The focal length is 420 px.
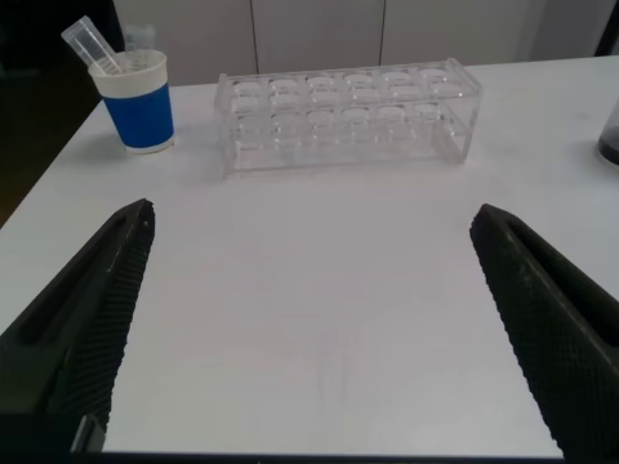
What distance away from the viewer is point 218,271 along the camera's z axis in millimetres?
311

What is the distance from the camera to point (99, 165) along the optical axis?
1.419 ft

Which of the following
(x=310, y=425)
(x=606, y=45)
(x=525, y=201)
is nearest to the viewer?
(x=310, y=425)

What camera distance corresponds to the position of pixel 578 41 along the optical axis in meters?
1.240

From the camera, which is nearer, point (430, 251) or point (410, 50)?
point (430, 251)

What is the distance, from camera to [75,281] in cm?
8.3

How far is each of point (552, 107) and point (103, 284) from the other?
21.72 inches

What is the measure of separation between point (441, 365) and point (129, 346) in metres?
0.194

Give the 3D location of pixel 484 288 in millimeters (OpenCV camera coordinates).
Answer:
(119, 38, 296)

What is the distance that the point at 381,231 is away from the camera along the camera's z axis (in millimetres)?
344

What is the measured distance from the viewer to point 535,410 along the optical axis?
0.232m

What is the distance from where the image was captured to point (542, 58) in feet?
4.233

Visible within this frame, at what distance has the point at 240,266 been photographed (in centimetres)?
31.5

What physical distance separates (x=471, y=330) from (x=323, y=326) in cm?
9.2

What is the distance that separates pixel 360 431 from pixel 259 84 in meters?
0.321

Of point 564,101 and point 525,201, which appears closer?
point 525,201

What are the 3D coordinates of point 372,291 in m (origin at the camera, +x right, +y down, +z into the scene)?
(0.043, 0.042, 0.295)

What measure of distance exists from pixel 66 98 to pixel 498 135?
2.710m

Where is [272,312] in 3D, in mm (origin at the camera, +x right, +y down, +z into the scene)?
(-25, 55, 282)

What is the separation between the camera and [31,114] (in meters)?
2.309

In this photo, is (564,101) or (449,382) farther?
(564,101)

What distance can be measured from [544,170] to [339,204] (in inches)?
7.77

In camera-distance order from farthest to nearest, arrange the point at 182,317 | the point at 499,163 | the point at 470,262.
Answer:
the point at 499,163 → the point at 470,262 → the point at 182,317
